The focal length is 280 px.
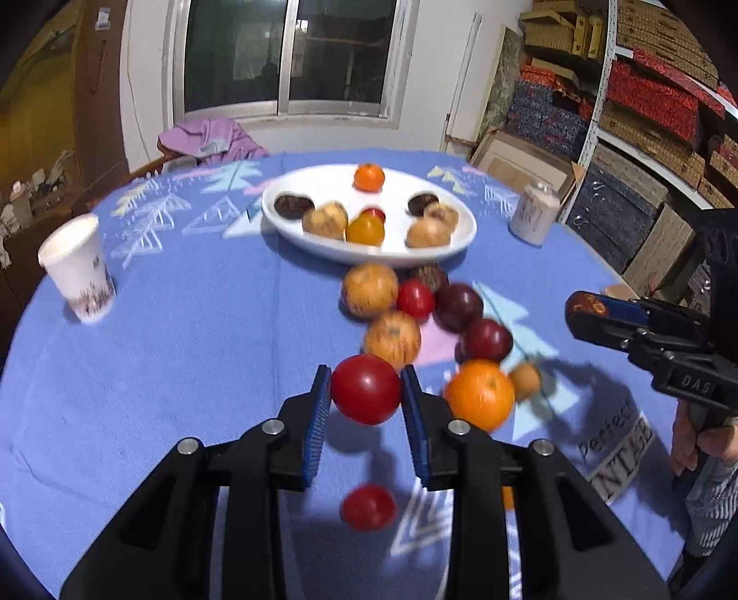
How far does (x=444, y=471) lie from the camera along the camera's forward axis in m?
0.065

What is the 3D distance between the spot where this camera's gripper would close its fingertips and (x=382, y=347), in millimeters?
50

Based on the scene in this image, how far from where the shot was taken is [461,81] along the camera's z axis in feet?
3.633

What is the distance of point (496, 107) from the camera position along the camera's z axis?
4.069ft

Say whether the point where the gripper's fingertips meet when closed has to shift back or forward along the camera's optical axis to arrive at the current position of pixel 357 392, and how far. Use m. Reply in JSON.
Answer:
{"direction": "back", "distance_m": 0.022}

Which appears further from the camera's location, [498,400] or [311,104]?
[311,104]

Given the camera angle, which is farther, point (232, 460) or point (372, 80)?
point (372, 80)

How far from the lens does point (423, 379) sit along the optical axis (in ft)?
0.638

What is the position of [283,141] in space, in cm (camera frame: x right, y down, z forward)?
(-39.3, -78.4, 117.3)

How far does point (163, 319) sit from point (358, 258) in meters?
0.179

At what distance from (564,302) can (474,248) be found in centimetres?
13.6

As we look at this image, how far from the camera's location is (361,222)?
259mm

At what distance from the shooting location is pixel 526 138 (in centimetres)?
119.6

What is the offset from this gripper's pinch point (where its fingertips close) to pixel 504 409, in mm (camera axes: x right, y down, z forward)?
(83, 27, 15)

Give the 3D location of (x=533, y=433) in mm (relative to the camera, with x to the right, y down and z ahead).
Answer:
(124, 95, 166)

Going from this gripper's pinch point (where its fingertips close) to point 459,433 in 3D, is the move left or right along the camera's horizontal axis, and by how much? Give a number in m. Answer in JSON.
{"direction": "right", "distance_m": 0.028}

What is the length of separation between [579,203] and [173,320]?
4.803ft

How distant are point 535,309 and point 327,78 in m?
1.455

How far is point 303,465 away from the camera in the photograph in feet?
0.219

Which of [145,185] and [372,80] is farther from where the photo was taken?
[372,80]

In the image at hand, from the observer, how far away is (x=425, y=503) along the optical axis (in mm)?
131

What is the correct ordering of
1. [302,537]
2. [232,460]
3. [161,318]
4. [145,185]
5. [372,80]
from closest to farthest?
[232,460]
[302,537]
[161,318]
[145,185]
[372,80]

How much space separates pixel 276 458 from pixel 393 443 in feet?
0.351

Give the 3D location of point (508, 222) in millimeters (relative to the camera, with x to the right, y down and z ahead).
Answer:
(243, -138, 424)

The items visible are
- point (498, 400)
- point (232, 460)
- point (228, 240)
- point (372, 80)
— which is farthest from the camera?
point (372, 80)

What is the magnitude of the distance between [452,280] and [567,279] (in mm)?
202

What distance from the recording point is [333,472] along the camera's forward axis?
140 mm
